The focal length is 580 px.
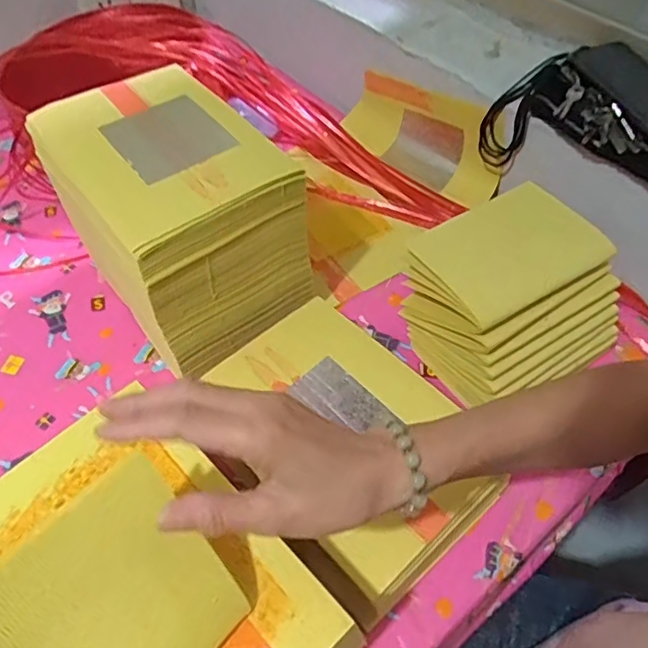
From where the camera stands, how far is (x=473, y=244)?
1.674 ft

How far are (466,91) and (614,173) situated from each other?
0.207 metres

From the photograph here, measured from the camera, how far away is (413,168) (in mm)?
756

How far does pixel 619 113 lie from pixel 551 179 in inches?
3.66

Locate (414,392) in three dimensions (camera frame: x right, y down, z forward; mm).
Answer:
(77, 59, 495)

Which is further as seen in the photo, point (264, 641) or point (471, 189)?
point (471, 189)

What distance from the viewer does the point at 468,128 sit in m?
0.684

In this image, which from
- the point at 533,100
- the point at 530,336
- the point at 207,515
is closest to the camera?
the point at 207,515

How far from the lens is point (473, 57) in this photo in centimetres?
69.3

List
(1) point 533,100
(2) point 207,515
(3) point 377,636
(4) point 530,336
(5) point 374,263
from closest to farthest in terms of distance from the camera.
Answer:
(2) point 207,515, (3) point 377,636, (4) point 530,336, (1) point 533,100, (5) point 374,263

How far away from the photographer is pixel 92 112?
540mm

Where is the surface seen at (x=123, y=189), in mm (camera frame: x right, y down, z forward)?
(-165, -111, 473)

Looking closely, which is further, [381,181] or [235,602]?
[381,181]

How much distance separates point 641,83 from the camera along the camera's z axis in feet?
1.853

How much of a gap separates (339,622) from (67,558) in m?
0.153

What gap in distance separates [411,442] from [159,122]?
0.385m

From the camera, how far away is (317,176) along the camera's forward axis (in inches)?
29.57

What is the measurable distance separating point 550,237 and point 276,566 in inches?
14.09

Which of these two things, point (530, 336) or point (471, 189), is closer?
point (530, 336)

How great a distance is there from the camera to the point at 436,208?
0.696 metres

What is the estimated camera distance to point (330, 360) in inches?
20.22

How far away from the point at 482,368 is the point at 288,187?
0.742ft

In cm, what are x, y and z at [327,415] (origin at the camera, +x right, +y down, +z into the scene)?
(0.3, 7.7, 48.9)
